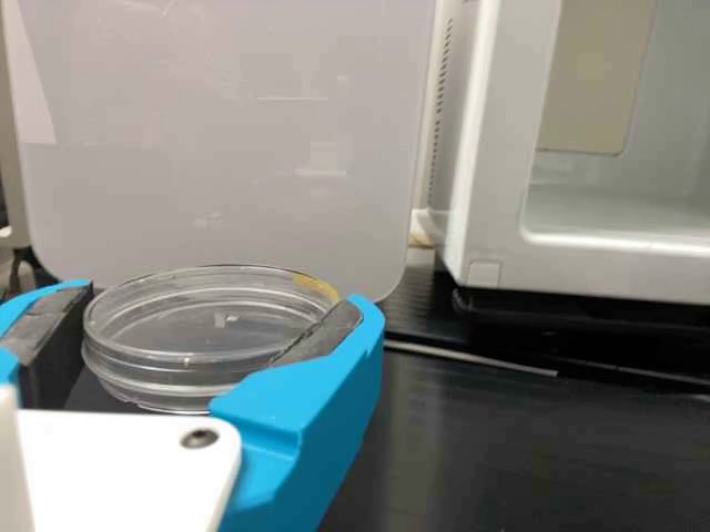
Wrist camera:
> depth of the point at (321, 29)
29.6 cm
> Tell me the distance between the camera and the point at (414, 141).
30.7 cm
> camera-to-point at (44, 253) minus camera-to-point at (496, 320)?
5.8 cm
